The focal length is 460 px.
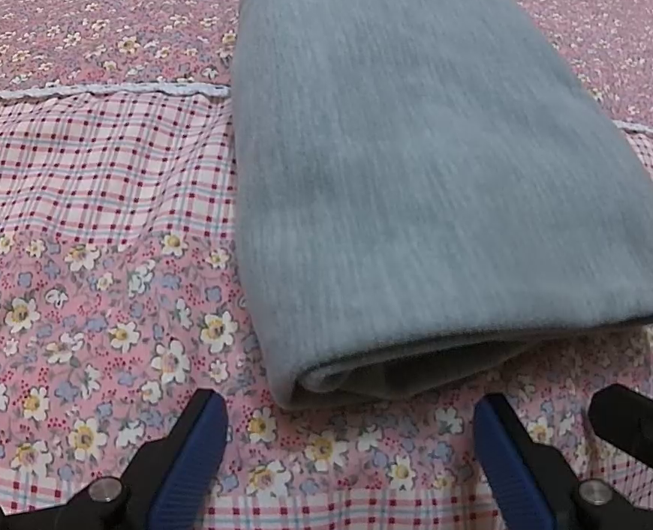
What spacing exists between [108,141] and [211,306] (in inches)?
3.39

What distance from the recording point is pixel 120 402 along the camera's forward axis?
127 mm

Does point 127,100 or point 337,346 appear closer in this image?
point 337,346

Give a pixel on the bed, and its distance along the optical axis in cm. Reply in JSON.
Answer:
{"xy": [14, 233], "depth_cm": 14.7}

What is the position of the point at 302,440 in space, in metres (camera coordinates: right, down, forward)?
(-0.007, 0.051, 0.128)

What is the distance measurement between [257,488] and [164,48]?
0.203 metres

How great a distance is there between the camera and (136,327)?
0.140 metres

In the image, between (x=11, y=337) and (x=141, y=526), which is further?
(x=11, y=337)

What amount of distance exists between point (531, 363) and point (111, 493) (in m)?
0.133

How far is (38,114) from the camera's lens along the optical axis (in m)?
0.166

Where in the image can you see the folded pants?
[427,187]

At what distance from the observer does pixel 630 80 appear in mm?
246

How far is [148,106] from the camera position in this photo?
0.593 feet

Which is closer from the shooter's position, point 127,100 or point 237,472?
point 237,472

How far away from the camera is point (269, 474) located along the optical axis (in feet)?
0.399

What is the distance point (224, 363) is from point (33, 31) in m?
0.240

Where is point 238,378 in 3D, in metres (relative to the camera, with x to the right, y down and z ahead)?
(-0.027, 0.035, 0.137)

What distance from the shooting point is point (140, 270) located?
5.80 inches

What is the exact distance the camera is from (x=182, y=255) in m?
0.152
